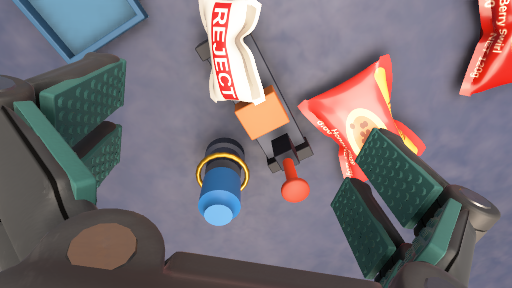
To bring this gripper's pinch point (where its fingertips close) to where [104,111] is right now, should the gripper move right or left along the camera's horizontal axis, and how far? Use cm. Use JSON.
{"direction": "left", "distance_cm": 5.0}

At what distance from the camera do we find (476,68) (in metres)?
0.387

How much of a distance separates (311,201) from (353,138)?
0.177m

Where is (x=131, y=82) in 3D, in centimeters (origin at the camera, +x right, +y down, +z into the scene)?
(-18.6, -9.2, 40.0)

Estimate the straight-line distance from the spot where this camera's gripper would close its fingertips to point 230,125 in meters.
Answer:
0.316

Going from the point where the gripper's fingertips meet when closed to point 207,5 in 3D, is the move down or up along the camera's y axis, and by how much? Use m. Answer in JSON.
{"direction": "up", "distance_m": 0.159}

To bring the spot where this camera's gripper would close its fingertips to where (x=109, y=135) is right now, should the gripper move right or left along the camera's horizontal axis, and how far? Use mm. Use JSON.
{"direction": "left", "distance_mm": 56}

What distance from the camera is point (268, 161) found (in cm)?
44.9

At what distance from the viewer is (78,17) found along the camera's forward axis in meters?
0.354

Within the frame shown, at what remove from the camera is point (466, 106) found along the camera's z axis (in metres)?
0.443

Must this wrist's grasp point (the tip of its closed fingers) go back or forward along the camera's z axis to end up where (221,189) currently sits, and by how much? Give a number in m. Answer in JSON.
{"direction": "forward", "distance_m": 0.212}

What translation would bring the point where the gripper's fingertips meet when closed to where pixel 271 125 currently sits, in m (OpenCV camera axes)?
(0.026, -0.025, 0.238)

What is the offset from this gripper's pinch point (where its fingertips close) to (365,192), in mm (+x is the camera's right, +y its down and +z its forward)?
(59, 24, 2)

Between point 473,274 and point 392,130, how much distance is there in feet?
1.831

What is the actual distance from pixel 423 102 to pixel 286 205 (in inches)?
11.84

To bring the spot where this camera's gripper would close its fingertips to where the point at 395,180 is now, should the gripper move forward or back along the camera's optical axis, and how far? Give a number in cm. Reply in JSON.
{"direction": "back", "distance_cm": 2.3}

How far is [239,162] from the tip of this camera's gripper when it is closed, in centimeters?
27.2

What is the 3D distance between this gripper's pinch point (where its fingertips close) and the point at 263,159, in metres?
0.349

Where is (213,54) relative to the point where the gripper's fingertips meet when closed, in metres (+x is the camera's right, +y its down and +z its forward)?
(-0.045, -0.106, 0.188)

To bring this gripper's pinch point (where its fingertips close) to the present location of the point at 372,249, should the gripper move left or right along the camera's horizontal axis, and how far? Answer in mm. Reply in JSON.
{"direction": "right", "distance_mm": 53}
